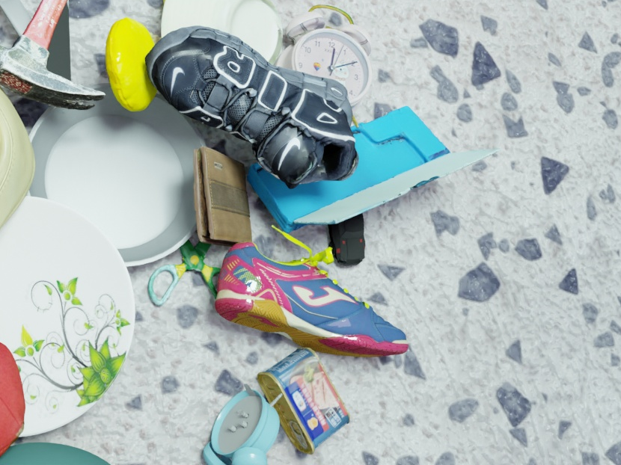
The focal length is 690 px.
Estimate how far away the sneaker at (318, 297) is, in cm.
75.3
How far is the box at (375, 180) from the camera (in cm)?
79.5
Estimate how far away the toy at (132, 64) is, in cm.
70.5
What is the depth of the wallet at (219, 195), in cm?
74.5
